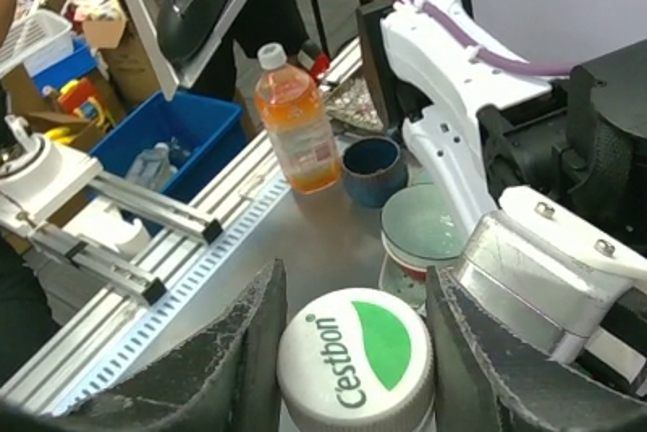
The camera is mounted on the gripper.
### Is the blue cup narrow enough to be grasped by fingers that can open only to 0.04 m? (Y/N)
N

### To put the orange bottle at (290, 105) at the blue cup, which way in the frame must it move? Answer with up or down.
Down

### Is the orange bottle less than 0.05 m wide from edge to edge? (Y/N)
N

